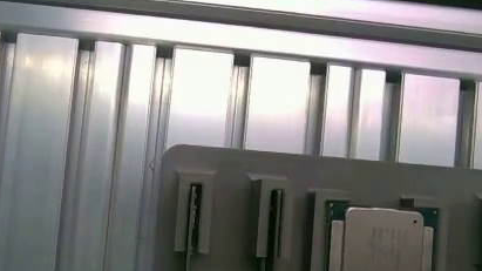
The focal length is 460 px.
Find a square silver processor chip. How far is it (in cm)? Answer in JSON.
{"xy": [382, 252], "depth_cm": 21.4}
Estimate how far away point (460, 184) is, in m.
0.231
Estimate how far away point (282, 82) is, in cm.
23.7
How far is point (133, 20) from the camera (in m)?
0.235
